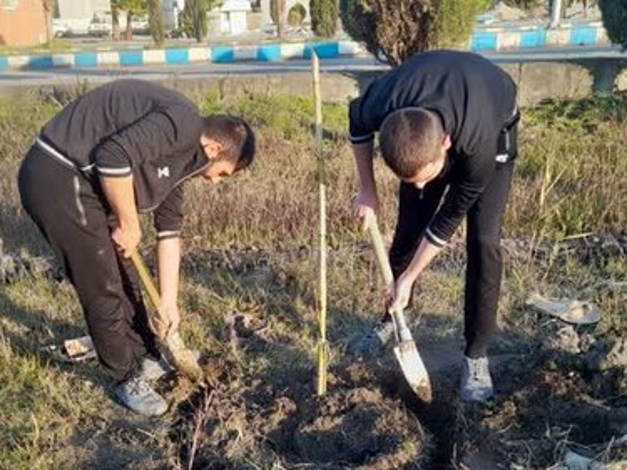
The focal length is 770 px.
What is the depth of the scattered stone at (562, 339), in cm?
343.0
